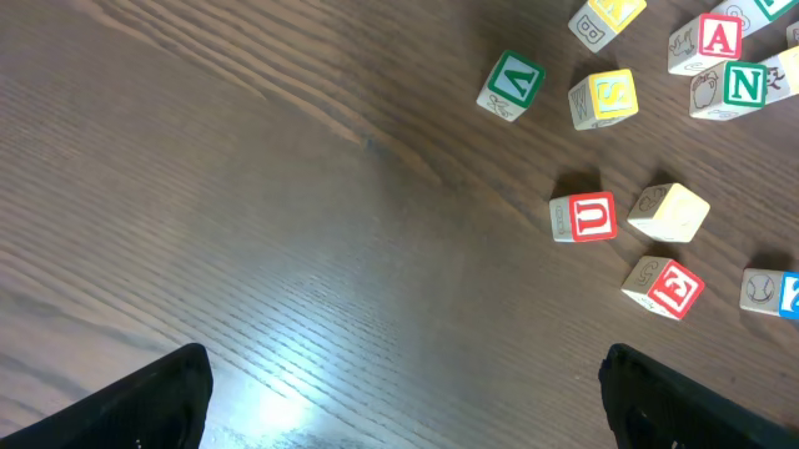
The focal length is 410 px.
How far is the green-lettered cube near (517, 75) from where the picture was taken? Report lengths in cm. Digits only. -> 26.0
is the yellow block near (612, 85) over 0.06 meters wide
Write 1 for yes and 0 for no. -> 0
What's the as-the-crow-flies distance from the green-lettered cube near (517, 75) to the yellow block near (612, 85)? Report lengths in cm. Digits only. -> 6.3
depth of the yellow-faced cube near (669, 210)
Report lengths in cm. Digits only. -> 26.2
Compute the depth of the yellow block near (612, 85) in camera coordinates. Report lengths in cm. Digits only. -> 26.3
